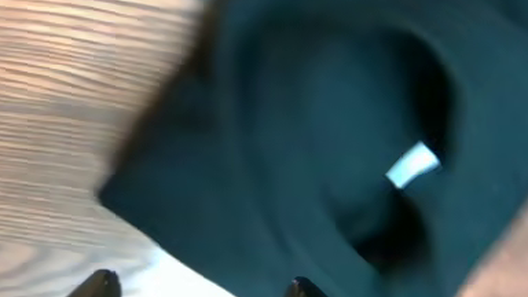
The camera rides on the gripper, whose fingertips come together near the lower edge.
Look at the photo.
Q1. Side offset from my fingertips to the black garment at 398,39? Give it in cm. Just the number. Use signs: + is right.
A1. +10

Q2. By how much should the gripper move forward to bring its tips level with the black garment at 398,39? Give it in cm. Just the number.
A2. 15

